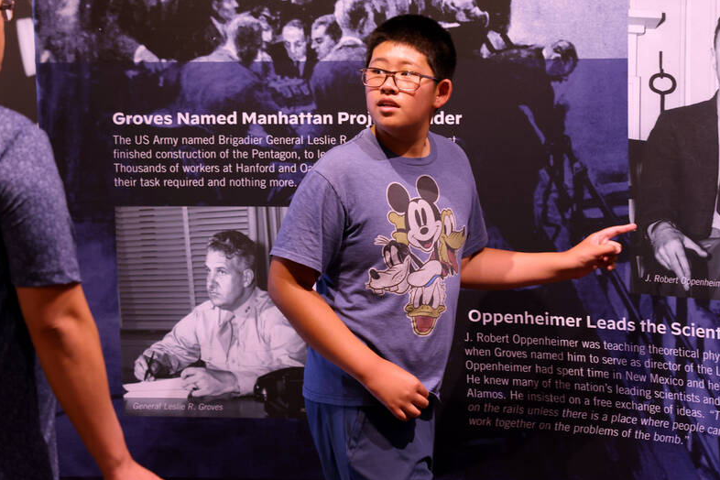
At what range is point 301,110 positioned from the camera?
2543mm

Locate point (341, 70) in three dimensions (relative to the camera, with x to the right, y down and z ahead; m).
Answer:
(-0.05, -0.48, 2.51)

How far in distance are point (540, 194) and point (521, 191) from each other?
0.05 meters

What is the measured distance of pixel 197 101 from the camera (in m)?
2.57

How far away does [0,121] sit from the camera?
131cm

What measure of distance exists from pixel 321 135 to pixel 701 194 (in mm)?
1031

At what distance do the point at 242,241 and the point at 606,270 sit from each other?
3.41ft

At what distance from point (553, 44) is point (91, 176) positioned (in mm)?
1378

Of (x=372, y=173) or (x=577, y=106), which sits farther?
(x=577, y=106)

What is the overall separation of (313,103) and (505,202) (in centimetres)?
61

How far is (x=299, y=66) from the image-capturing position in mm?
2526

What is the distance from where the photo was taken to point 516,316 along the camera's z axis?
2518 mm

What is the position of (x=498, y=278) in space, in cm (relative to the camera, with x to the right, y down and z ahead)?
(35, 10, 225)

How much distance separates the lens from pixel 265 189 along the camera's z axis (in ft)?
8.48

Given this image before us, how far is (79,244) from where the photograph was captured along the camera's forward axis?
2.64 m

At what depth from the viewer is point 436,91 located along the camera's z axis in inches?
80.5

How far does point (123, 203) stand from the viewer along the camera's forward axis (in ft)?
8.61

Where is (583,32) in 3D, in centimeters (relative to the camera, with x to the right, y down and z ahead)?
(59, -55, 239)

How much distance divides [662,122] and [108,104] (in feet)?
5.11

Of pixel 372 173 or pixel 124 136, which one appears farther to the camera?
pixel 124 136
